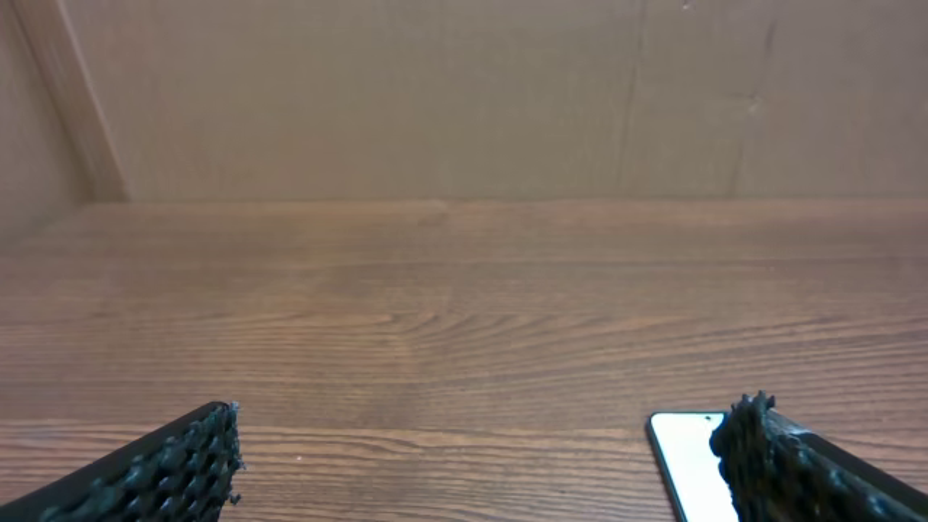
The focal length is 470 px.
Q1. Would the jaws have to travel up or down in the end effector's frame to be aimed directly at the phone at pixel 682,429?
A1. down

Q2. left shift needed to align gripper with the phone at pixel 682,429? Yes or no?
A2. no

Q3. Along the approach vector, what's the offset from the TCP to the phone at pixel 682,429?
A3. 144 mm

